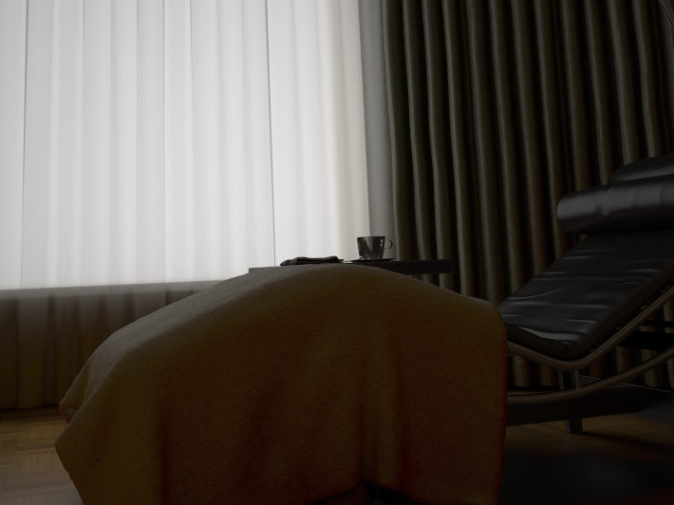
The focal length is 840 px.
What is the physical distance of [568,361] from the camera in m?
1.87

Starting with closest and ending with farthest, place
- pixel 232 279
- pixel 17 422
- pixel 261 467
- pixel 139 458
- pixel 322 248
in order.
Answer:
pixel 139 458, pixel 261 467, pixel 232 279, pixel 17 422, pixel 322 248

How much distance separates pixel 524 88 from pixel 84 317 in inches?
77.3

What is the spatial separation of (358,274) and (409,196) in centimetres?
197

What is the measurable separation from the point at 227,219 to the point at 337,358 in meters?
1.90

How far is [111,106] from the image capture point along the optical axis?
10.9 feet

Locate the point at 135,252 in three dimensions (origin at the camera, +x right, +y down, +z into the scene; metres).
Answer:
(-0.81, 0.00, 3.38)

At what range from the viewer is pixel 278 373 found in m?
1.64

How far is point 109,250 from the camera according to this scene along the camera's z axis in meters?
3.33

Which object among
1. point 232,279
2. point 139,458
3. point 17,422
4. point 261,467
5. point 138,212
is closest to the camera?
point 139,458

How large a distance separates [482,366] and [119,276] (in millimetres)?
1963

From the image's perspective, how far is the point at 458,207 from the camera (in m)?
3.46

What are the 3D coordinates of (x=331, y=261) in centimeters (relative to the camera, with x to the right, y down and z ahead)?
(-2, 3, 273)

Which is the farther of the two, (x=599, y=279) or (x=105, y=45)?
(x=105, y=45)

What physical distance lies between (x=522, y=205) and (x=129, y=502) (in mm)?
2296

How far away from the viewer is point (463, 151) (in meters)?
3.46

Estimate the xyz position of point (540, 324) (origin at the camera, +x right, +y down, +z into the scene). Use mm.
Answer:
(505, 175, 2120)

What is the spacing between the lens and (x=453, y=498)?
1714 mm

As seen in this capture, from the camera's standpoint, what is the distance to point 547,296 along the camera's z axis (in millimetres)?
2271

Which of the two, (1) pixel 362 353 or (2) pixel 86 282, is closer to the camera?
(1) pixel 362 353

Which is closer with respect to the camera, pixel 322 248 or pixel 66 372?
pixel 66 372

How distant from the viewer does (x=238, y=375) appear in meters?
1.62

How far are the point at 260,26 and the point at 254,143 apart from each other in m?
0.52
